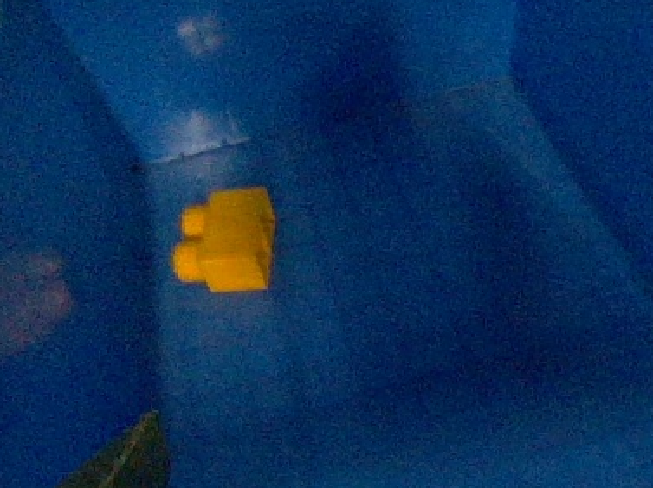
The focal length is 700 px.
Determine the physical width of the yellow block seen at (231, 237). Approximately 0.059 m
